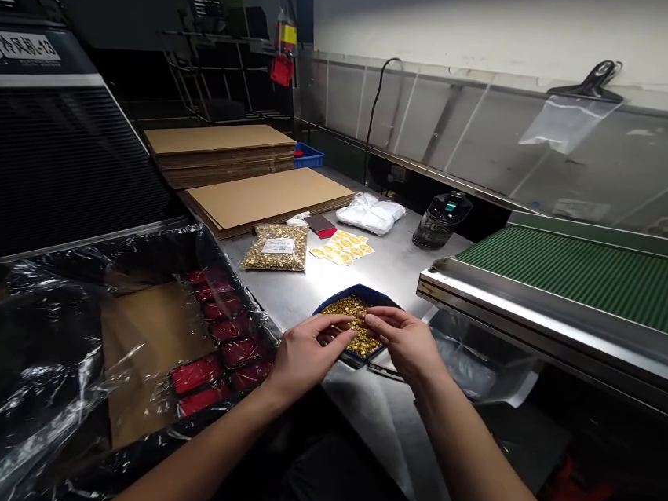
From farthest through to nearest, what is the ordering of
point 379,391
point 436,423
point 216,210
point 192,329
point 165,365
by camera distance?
point 216,210 → point 192,329 → point 165,365 → point 379,391 → point 436,423

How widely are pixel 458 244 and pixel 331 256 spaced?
1.399 ft

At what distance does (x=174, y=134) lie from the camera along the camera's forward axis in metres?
0.979

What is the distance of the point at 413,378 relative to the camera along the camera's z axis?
285 millimetres

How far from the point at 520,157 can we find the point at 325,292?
653 millimetres

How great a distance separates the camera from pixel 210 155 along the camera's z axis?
89.8 centimetres

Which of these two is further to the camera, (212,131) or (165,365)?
(212,131)

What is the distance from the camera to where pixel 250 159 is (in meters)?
0.977

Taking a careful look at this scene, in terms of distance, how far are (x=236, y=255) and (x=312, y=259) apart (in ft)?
0.704

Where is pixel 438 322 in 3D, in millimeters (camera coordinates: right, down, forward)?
(245, 223, 555)

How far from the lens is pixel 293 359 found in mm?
278

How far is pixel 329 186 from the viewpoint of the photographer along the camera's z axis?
952mm

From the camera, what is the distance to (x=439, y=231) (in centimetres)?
72.8

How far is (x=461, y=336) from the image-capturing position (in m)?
0.486

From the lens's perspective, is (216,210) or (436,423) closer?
(436,423)

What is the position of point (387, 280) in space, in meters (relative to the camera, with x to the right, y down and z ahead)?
(0.150, 0.113, 0.674)

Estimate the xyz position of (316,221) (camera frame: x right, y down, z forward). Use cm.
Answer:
(-5.9, -13.0, 82.8)

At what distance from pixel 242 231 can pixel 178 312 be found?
349 millimetres

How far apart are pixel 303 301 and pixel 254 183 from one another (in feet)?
2.194

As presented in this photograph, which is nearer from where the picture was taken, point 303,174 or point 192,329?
point 192,329

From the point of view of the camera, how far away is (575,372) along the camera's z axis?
0.317 metres

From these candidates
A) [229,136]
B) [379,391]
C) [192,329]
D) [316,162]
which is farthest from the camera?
[316,162]

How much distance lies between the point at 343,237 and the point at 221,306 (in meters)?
0.431
